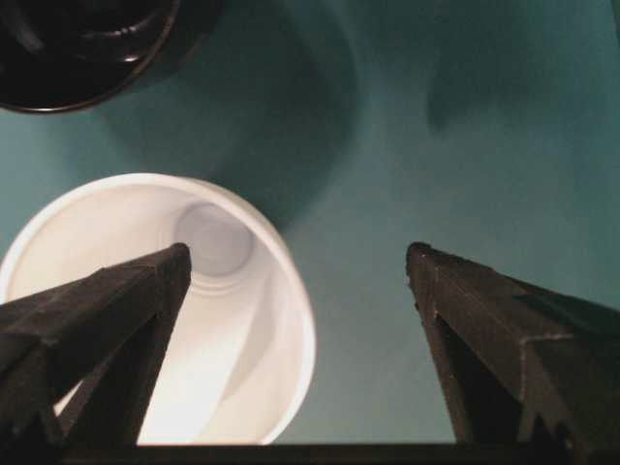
Input: Depth reading at point (556, 384) (centimetres)? Round it.
Output: 6 centimetres
Input: In this picture, how far from the camera is point (455, 209) (centimetres)? Round it.
Output: 21 centimetres
Input: For point (255, 213) and point (66, 227), which is farther from the camera?
Output: point (255, 213)
Input: I need to know which of point (77, 101) and point (422, 100) is farther from the camera.
Output: point (422, 100)
Input: Point (361, 140): less than 34 centimetres from camera?
Output: yep
Input: How far does point (255, 213) sit from point (556, 384) (centimetres)? Round it.
Output: 16 centimetres
